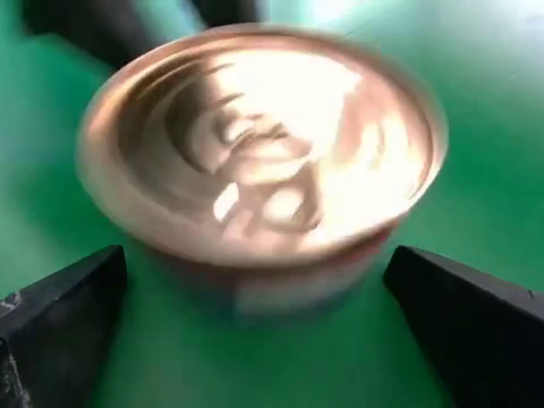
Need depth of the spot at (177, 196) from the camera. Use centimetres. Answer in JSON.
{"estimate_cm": 8}
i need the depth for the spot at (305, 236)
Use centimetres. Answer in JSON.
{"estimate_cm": 8}
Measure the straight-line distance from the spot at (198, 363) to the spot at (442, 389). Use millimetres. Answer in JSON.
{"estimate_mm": 64}
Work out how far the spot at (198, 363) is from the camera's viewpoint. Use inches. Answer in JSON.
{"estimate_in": 4}
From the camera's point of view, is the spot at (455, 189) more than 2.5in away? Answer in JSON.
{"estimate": true}
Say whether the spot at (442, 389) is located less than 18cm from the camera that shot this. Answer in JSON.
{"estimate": true}
